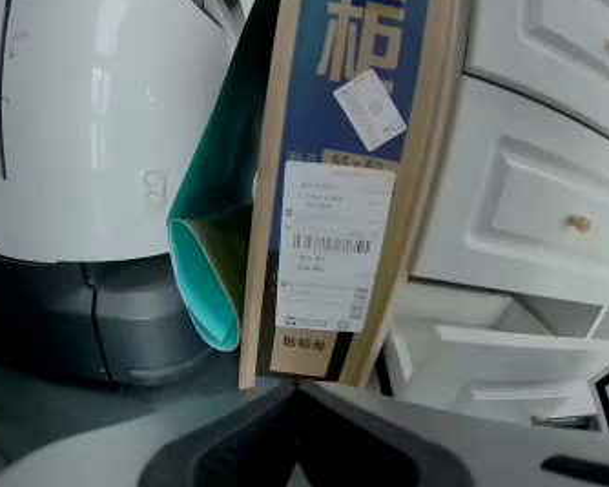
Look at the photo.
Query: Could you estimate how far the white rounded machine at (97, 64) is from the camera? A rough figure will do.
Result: ~0.23m
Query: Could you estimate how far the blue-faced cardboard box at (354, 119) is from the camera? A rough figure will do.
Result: ~0.23m
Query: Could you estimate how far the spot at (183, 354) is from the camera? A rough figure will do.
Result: ~0.36m
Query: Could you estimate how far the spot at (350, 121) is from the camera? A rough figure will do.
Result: ~0.23m
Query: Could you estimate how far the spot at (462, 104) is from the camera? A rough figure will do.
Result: ~0.23m
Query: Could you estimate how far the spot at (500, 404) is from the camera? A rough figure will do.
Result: ~0.23m
